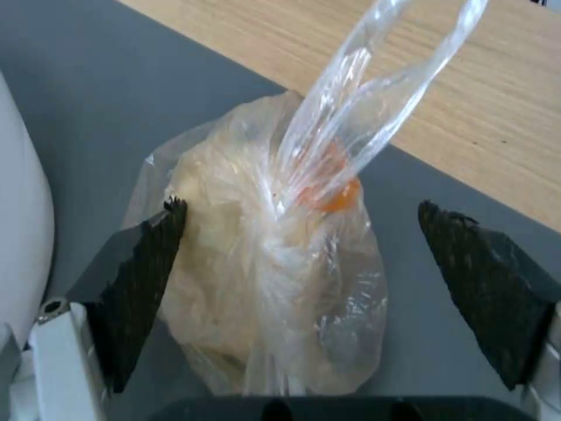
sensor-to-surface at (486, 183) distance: 185 millimeters
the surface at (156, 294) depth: 99 millimeters
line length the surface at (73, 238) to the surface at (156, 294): 80 millimeters
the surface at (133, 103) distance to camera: 187 millimeters
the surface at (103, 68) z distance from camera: 200 millimeters
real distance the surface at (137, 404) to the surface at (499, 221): 207 millimeters
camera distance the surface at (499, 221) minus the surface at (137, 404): 51 millimeters
